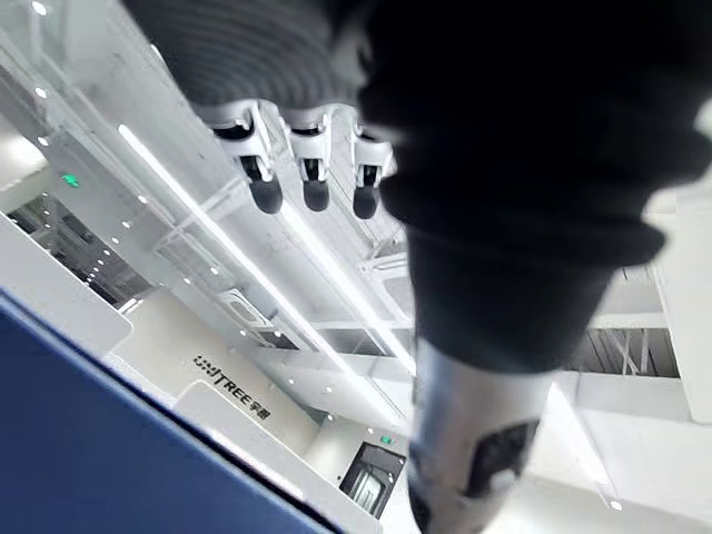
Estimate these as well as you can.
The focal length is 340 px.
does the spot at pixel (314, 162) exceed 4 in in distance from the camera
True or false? True
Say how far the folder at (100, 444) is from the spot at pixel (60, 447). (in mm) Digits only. 8
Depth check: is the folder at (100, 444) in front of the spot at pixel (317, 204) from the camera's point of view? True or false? True
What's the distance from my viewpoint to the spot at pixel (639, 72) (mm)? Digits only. 36
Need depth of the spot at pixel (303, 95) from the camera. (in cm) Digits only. 6.5
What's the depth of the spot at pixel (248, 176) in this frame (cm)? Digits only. 14.0
